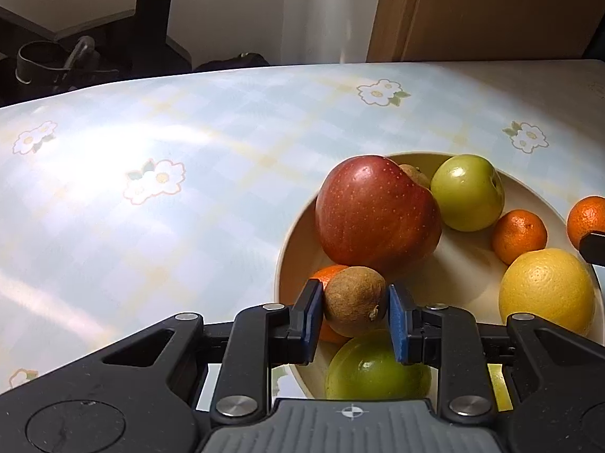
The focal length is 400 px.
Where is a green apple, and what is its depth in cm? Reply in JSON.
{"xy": [468, 192], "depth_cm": 22.5}
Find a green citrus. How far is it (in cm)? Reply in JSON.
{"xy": [370, 366], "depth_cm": 15.0}
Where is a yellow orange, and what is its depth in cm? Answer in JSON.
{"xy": [546, 292], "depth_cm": 17.6}
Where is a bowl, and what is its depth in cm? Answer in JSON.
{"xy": [296, 240], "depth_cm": 20.7}
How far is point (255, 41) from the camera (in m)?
0.960
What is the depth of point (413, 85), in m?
0.355
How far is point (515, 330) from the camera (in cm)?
8.8
